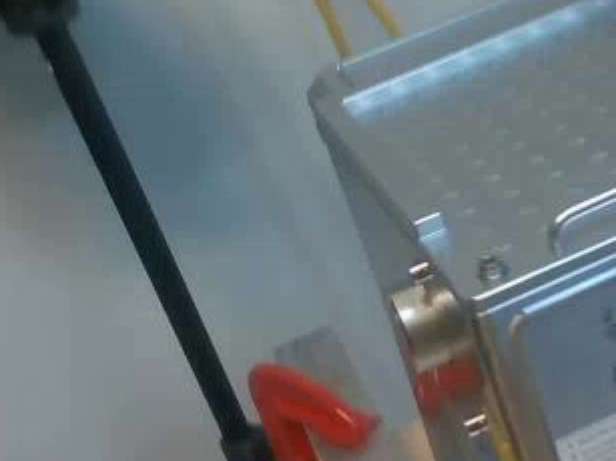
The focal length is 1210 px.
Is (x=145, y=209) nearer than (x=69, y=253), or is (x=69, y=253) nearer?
(x=145, y=209)

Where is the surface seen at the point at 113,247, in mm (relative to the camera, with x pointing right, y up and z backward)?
(-199, -18, -1286)

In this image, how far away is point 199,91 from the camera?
1230 mm

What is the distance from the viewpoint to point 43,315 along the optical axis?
130.2 centimetres

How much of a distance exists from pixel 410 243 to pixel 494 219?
1.51 inches

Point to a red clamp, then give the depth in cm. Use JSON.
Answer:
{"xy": [314, 407], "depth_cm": 82.3}

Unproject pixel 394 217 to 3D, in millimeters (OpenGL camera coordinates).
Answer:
(32, 5, -460)

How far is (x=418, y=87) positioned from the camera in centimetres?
55.5

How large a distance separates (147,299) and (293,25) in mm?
331

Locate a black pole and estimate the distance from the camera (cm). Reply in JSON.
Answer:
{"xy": [143, 243], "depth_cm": 106.9}

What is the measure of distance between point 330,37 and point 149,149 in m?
0.211

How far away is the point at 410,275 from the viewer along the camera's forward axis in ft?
1.532

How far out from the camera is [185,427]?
4.514ft

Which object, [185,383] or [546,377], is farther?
[185,383]

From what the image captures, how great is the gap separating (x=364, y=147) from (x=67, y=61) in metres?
0.535

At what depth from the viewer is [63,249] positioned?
1277mm

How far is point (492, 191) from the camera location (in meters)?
0.439

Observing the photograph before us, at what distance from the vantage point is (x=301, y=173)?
1.282 metres

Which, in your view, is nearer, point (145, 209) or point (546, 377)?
point (546, 377)
